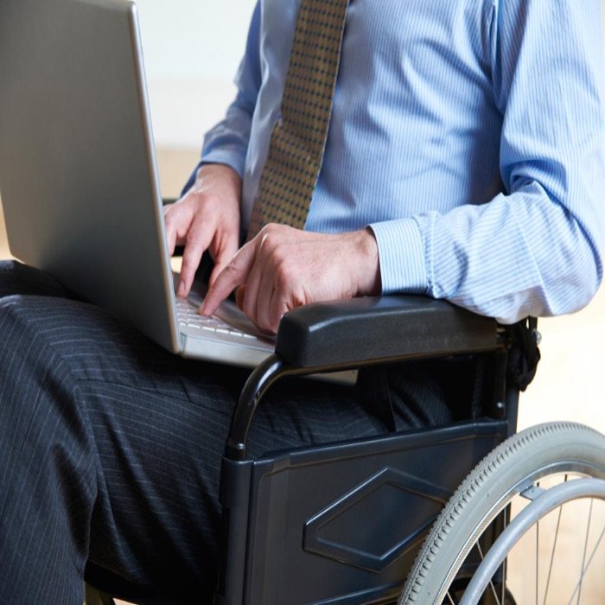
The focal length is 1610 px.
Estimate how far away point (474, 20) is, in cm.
199.8
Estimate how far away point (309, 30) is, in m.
2.174
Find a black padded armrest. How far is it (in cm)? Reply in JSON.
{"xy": [379, 330], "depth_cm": 179.9}
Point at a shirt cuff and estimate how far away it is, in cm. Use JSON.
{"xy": [401, 257], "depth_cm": 188.8}
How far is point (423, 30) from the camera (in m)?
2.021
